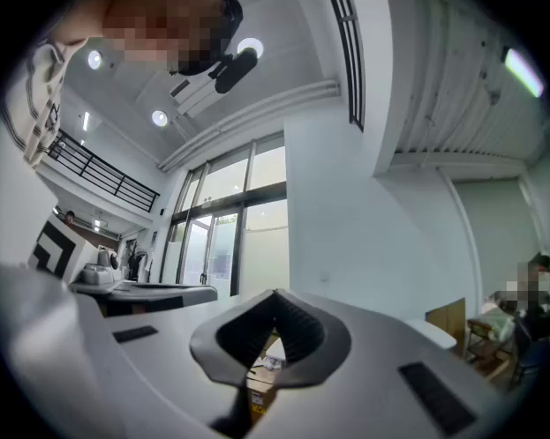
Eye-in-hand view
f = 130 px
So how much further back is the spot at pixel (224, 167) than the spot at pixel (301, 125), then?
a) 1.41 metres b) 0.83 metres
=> b)
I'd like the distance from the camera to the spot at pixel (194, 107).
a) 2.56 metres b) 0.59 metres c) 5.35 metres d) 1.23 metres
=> a)
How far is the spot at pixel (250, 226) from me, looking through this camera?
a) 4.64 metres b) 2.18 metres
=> b)
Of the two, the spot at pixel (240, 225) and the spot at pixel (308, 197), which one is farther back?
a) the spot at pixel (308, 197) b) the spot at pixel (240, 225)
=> b)
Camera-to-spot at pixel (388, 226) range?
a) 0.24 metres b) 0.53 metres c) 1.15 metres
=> c)
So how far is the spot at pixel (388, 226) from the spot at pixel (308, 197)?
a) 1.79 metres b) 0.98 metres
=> b)
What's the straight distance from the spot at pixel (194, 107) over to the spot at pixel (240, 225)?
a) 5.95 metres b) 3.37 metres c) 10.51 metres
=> b)
